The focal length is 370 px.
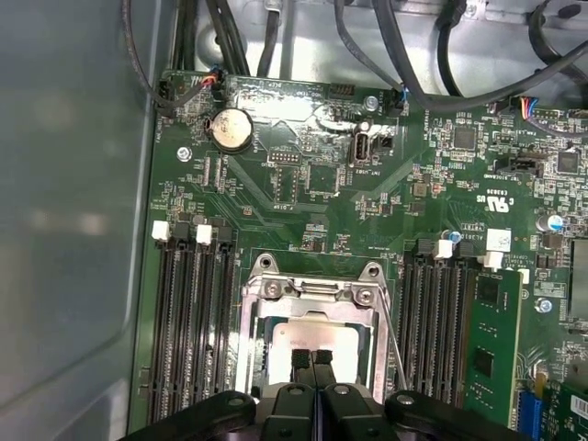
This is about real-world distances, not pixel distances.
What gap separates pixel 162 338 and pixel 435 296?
141 mm

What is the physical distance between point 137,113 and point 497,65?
0.199 m

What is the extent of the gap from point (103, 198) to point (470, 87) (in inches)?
7.89

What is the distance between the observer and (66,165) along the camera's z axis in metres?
0.119

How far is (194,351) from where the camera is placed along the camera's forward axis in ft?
0.600

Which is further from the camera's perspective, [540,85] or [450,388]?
[540,85]

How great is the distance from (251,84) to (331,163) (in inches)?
2.33

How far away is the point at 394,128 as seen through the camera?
7.57 inches

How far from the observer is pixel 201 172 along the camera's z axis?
188 mm

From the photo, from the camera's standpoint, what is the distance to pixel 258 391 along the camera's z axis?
18.2cm

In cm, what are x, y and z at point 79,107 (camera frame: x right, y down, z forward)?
(-7.2, -4.0, 12.3)

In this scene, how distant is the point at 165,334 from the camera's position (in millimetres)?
182

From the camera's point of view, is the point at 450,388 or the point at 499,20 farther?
the point at 499,20

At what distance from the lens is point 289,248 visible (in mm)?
188

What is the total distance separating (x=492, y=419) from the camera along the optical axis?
163 mm

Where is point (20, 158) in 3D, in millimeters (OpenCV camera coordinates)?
(-74, -18, 98)

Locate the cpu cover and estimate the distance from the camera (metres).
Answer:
[312, 294], 0.182 metres

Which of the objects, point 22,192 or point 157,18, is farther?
point 157,18
